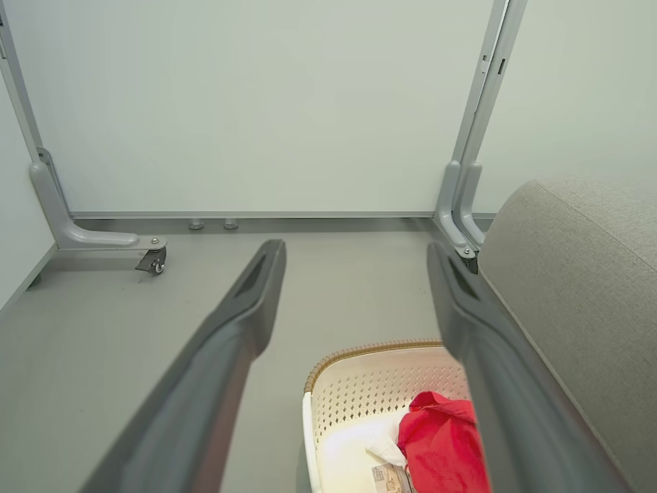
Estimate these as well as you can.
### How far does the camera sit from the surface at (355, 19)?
approx. 70.0 centimeters

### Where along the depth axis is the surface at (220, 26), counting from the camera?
approx. 67.1 centimeters

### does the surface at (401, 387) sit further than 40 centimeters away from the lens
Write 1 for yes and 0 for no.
1

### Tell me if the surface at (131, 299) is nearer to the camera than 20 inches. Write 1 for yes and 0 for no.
0

